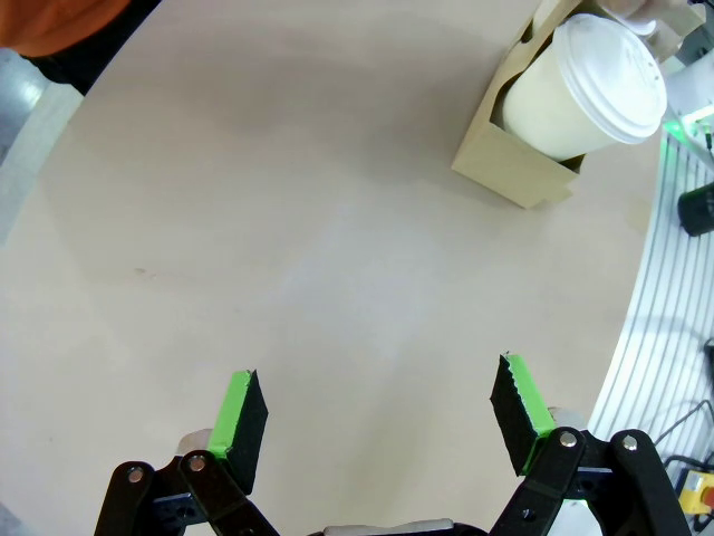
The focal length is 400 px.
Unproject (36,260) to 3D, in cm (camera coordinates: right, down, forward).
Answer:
(-32.1, -1.3, 31.5)

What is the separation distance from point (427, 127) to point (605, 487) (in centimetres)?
34.1

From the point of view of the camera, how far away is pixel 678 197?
1.806 feet

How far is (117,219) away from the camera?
0.328m

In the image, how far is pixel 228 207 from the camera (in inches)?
13.30

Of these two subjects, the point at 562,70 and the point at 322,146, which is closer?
the point at 562,70

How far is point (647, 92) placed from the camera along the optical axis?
18.3 cm

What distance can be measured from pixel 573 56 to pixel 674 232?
0.552 metres

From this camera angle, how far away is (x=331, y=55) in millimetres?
367

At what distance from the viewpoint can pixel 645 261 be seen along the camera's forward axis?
0.523 m

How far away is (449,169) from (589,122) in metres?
0.167

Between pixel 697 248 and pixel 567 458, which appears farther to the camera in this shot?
pixel 697 248

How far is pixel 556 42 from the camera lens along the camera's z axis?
7.59 inches

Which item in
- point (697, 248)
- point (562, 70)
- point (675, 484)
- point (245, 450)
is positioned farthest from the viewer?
point (697, 248)

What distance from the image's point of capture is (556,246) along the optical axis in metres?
0.357

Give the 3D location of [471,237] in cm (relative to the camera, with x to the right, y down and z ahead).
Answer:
(10.2, -3.3, 35.1)

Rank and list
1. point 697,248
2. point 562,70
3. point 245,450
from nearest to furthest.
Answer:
point 245,450 → point 562,70 → point 697,248

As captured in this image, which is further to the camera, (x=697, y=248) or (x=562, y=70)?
(x=697, y=248)

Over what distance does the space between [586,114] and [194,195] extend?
1.025ft

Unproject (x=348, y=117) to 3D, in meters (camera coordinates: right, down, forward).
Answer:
(-0.008, -0.145, 0.358)

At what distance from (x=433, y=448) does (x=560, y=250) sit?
0.720 ft

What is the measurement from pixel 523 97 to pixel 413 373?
233mm

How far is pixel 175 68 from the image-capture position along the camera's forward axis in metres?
0.354
